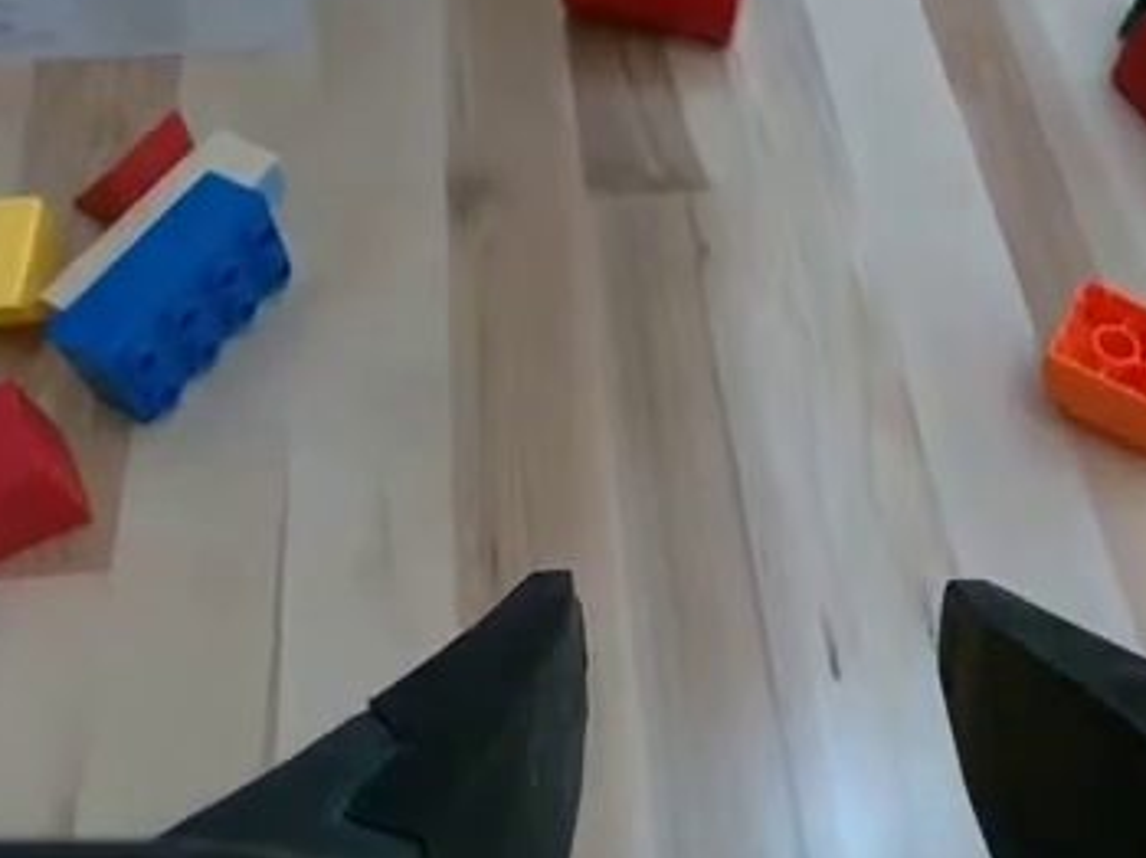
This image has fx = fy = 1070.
Measured along its longest side, the blue block at column 181, row 289 is about 2.6 in.
A gripper closing on the blue block at column 181, row 289 needs an opening of about 1.3 in.
